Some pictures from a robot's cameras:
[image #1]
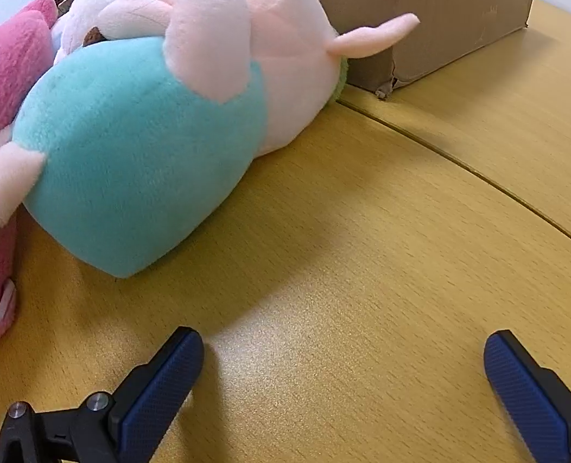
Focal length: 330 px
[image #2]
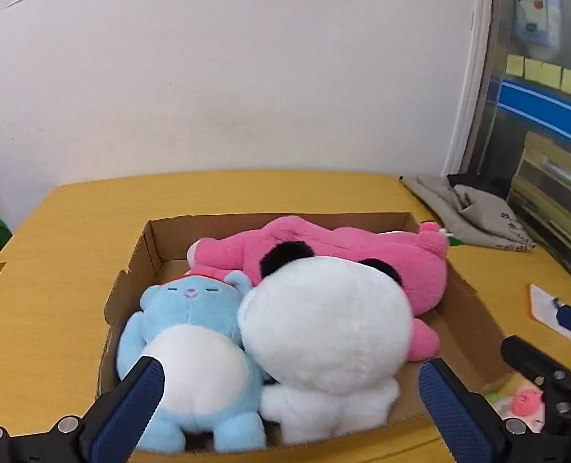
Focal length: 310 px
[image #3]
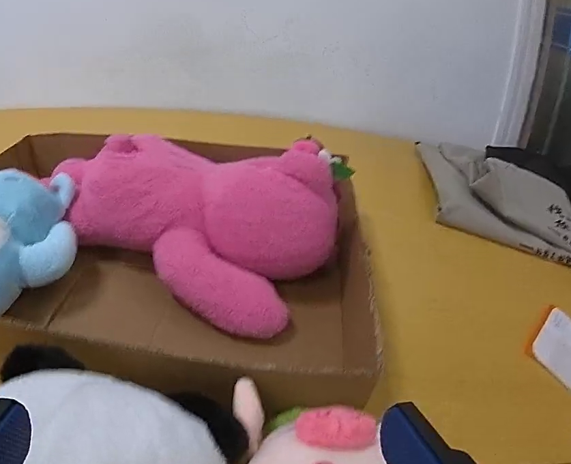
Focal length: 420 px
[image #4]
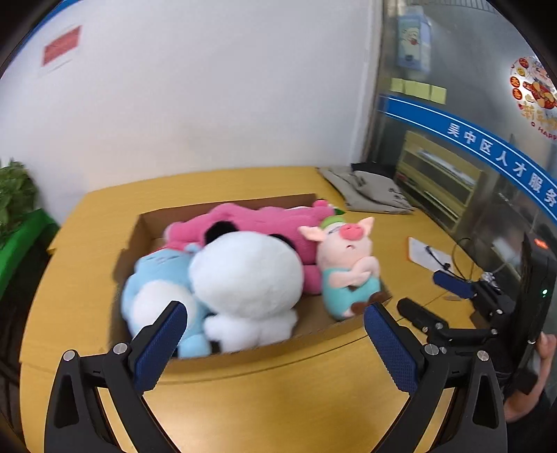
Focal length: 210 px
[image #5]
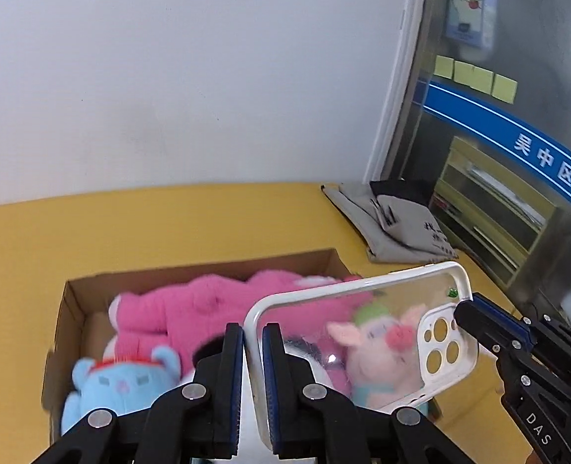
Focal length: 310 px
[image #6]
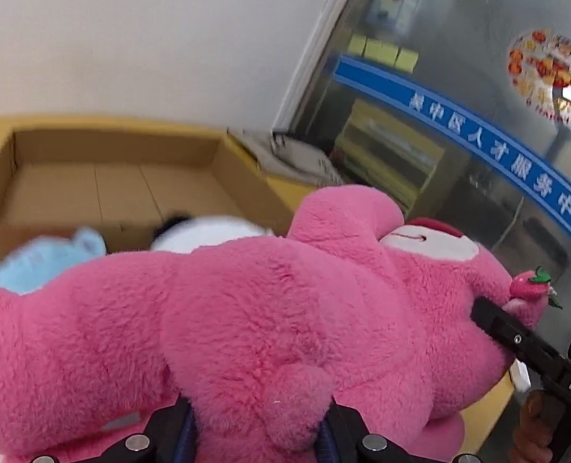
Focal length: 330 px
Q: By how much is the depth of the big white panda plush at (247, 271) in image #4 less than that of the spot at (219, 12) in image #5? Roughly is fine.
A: 331 mm
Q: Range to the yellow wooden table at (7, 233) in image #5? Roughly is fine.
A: 497 mm
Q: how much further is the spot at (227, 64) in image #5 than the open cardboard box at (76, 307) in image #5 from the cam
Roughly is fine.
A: 308 mm
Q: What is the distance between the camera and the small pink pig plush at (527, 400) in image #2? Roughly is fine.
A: 203 mm
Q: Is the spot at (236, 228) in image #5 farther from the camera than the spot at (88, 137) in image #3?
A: Yes
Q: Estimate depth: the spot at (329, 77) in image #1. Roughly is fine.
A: 157 mm
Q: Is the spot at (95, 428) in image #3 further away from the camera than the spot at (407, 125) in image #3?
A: No
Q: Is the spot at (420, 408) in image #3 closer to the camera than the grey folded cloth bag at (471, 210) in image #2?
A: Yes
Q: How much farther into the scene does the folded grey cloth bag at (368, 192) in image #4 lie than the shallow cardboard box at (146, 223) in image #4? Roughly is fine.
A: 255 mm
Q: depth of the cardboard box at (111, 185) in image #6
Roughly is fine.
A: 555 mm
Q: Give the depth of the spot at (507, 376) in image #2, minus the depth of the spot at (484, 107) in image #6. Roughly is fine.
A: -498 mm
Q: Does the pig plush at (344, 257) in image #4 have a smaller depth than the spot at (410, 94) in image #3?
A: Yes
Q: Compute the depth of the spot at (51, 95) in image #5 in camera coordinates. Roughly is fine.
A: 517 mm
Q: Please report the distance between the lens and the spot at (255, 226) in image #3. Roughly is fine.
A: 369 mm
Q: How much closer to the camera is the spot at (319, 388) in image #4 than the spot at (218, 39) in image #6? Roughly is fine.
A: 728 mm
